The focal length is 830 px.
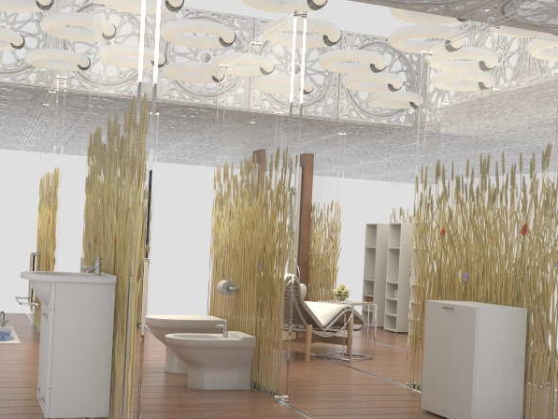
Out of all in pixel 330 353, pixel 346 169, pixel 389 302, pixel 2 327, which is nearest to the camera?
pixel 330 353

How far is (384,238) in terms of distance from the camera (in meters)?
11.7

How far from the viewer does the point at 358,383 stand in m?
6.42

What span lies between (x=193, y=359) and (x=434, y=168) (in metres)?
2.25

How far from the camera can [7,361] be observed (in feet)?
21.9

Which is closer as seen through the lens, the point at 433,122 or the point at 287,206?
the point at 287,206

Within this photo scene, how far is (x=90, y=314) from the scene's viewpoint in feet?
13.4

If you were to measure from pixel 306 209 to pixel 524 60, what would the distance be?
6545 mm

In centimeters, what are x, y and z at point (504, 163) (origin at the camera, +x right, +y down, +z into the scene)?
(145, -30, 536)

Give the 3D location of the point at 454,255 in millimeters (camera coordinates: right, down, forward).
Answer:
(1234, 326, 5823)

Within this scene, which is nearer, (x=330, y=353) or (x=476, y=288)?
(x=476, y=288)

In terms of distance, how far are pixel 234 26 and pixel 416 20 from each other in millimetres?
4111

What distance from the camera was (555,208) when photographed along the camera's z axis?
4852 mm

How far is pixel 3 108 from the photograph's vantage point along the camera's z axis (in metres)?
11.5

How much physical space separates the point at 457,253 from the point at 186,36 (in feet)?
12.7

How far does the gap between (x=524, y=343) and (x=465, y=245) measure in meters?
0.93

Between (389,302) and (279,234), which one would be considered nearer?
(279,234)

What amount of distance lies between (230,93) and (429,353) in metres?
2.79

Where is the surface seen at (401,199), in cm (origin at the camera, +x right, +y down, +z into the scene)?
(174, -14, 1182)

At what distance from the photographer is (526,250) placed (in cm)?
507

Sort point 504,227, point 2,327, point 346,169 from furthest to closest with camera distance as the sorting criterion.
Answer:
1. point 346,169
2. point 2,327
3. point 504,227

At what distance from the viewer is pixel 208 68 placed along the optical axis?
954 centimetres

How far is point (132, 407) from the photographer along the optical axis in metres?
3.86
